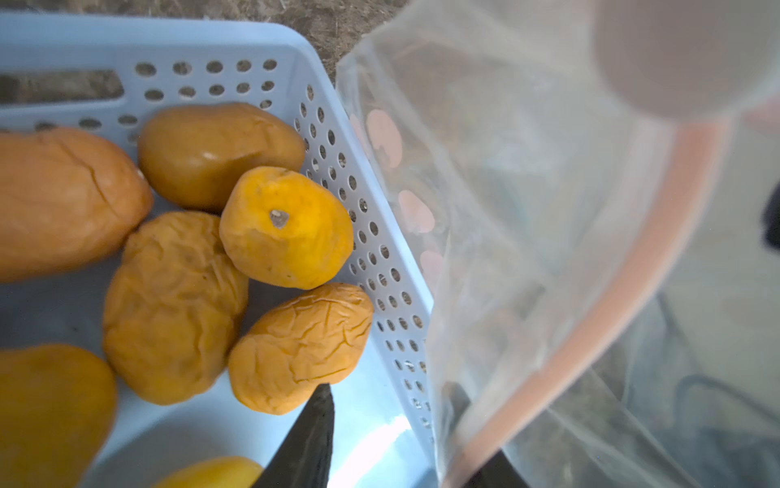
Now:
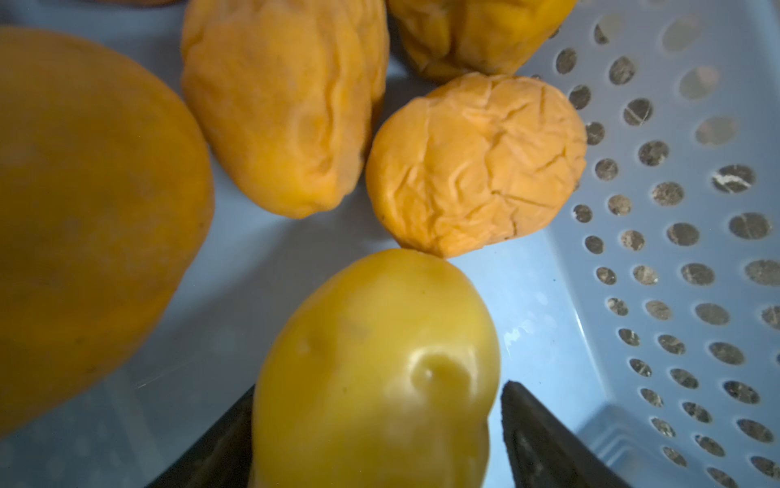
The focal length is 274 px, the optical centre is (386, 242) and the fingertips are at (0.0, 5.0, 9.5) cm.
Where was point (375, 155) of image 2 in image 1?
[229, 367]
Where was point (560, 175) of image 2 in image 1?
[345, 351]
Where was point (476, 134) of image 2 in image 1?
[282, 354]
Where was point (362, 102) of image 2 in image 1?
[221, 335]
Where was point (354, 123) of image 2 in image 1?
[216, 349]
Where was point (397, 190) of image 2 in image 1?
[244, 387]
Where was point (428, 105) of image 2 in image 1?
[254, 341]
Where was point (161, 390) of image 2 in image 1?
out of view
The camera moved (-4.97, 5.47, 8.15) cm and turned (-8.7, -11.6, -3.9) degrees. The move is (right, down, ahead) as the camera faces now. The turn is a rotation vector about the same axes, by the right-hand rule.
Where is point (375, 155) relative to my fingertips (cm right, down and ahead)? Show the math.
Match in image 1: (229, 367)
Lens distortion: small, but non-square pixels can throw off triangulation
Depth ≈ 8.3 cm
Right of the camera = (x - centre x) · depth / focal length = (375 - 386) · 8.3 / 274 = -0.3 cm
Down from the camera = (y - centre y) · depth / focal length = (155 - 242) · 8.3 / 274 = -2.6 cm
From the fingertips = (right, down, depth) - fingertips = (-0.3, -2.6, 8.3) - (0.0, 5.0, 9.5) = (-0.3, -7.6, -1.2) cm
Between the fingers? no
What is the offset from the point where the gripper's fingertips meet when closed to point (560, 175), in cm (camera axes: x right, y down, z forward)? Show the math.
Match in image 1: (345, 351)
Lens distortion: small
With the camera's turn undone = (345, 351) rotated by (8.7, 11.6, 3.9) degrees = (396, 303)
Disparity in x = 396 - 560 = -164 px
Pixels from centre = 396 - 386 = 10 px
Depth = (focal length · move right - pixels from centre · move ahead) / disparity = (274 · (-4.97) - 10 · 8.15) / (-164) = (-1361.78 - 81.5) / (-164) = -1443.28 / (-164) = 8.8 cm
Right of the camera = (x - centre x) · depth / focal length = (560 - 386) · 8.8 / 274 = 5.6 cm
Down from the camera = (y - centre y) · depth / focal length = (175 - 242) · 8.8 / 274 = -2.2 cm
From the fingertips = (right, down, depth) - fingertips = (5.6, -2.2, 8.8) - (0.0, 5.0, 9.5) = (5.6, -7.2, -0.7) cm
Between the fingers? no
